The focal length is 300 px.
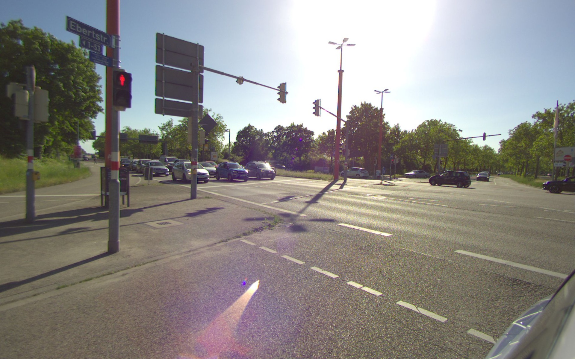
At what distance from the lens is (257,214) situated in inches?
353

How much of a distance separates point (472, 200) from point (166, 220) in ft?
44.3

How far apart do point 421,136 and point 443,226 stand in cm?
5894

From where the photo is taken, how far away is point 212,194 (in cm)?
1411

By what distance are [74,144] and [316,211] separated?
3915 cm

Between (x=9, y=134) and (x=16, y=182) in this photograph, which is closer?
(x=16, y=182)

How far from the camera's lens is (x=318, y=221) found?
8143 millimetres

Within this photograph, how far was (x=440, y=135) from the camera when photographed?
190 feet

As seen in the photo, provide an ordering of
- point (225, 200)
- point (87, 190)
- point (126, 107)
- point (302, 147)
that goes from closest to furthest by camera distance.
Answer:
point (126, 107) → point (225, 200) → point (87, 190) → point (302, 147)

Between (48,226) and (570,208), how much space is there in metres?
17.8

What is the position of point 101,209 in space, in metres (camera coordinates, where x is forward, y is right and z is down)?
(9.10, -5.57, 0.98)

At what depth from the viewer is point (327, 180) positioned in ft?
86.0

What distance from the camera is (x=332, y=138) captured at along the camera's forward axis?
62.2 m

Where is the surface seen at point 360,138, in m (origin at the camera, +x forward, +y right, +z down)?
(58.18, 15.04, -7.15)

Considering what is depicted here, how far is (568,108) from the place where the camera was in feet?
127

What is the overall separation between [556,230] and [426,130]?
186 feet

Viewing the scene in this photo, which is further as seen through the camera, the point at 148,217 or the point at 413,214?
the point at 413,214

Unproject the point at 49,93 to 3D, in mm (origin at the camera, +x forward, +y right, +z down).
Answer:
(7339, -5770, -1968)

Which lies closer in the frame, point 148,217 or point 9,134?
point 148,217

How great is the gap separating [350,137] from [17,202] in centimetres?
5394

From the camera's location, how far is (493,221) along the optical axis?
8599 millimetres

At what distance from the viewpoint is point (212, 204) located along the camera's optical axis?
1080 cm

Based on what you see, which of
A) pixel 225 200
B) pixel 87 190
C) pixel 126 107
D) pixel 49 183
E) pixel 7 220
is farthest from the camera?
pixel 49 183
